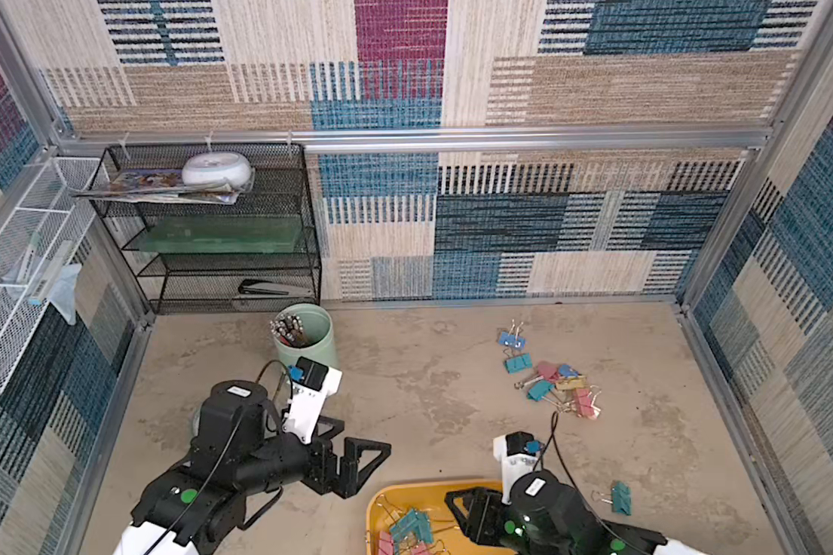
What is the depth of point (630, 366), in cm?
111.6
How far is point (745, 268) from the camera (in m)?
1.078
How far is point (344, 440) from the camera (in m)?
0.639
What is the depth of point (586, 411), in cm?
103.0
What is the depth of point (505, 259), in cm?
119.1
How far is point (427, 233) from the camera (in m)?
1.139
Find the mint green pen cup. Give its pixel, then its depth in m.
(318, 344), 0.963 m
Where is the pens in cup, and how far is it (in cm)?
(288, 328), 95.4 cm
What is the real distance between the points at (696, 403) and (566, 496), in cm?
62.0
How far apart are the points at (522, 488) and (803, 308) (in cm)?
64.5
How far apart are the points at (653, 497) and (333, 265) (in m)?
0.739
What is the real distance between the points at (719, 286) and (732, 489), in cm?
42.8
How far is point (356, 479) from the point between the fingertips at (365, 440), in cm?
8.1
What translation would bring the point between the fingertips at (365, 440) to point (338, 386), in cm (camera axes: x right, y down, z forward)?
-2.8, -7.2, -6.9
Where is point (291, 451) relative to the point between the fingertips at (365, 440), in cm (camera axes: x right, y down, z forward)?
-7.7, -0.1, -9.4
